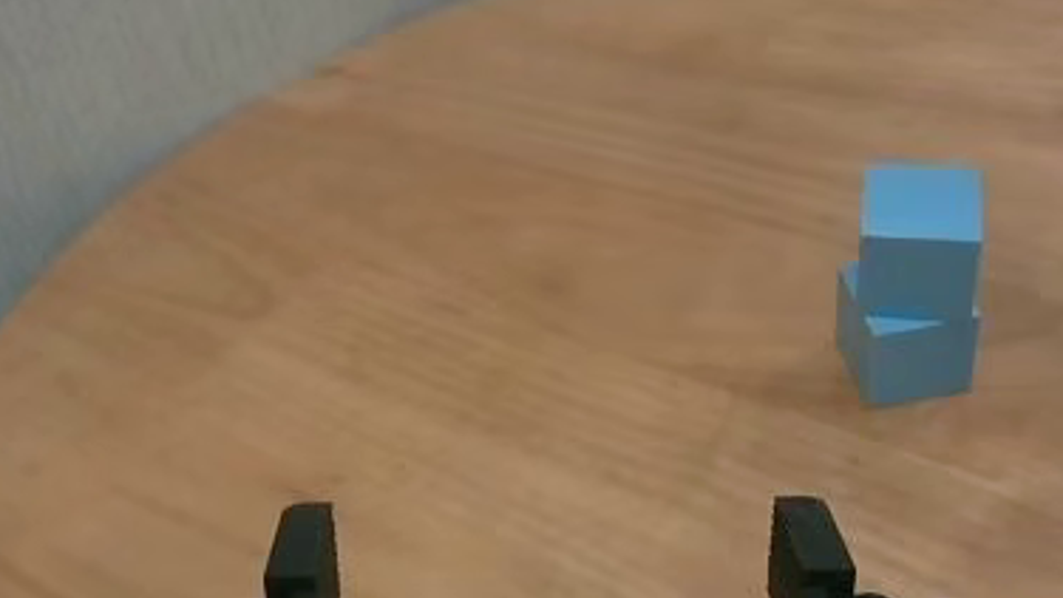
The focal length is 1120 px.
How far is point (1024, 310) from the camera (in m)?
0.338
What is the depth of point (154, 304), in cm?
41.4
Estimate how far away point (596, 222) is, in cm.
40.7
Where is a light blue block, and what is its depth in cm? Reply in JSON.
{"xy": [922, 213], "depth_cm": 29.1}
